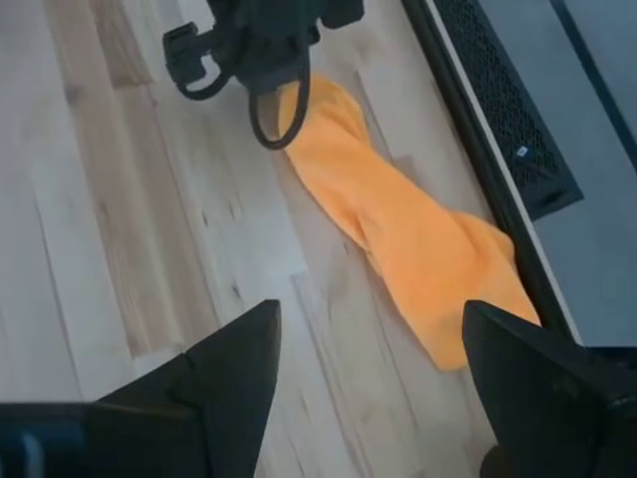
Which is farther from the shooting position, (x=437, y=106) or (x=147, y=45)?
(x=437, y=106)

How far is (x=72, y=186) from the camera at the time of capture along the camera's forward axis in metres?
0.405

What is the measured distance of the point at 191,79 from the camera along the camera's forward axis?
404 millimetres

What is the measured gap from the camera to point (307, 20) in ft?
0.980

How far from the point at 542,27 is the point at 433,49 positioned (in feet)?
5.194

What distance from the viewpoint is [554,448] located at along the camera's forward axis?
6.9 centimetres

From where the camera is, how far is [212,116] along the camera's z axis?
0.452 metres

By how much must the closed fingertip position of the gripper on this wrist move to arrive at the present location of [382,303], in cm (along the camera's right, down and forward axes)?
(5.1, 4.6, 32.7)

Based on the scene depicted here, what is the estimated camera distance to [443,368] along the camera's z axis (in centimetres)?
42.4

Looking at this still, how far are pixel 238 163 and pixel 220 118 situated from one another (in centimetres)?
5.3

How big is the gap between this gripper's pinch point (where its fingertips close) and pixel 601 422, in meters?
0.057

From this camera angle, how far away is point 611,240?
4.971 ft

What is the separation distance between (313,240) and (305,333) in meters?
0.093

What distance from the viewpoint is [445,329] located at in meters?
0.414

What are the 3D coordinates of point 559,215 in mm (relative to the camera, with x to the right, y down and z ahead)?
(853, -82, 1494)

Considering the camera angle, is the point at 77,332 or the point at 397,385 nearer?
the point at 77,332

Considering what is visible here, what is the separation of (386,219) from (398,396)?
171 millimetres

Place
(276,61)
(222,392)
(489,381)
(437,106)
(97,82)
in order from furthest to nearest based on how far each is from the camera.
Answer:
1. (437,106)
2. (97,82)
3. (276,61)
4. (489,381)
5. (222,392)

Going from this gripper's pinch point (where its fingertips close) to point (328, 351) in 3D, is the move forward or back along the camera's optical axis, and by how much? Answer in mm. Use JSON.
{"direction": "forward", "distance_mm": 304}

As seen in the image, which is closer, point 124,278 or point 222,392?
point 222,392

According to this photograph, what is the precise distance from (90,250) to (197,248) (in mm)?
92

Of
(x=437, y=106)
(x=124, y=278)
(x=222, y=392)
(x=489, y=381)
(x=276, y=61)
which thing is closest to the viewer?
(x=222, y=392)

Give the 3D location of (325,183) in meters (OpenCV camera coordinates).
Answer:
(0.008, -0.055, 0.435)

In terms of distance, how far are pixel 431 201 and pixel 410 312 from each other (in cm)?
11.3

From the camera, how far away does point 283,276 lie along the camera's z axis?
0.423m

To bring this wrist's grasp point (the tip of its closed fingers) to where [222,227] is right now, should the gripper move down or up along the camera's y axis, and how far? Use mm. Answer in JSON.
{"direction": "up", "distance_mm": 30}

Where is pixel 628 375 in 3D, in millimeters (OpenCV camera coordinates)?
(48, 21, 65)
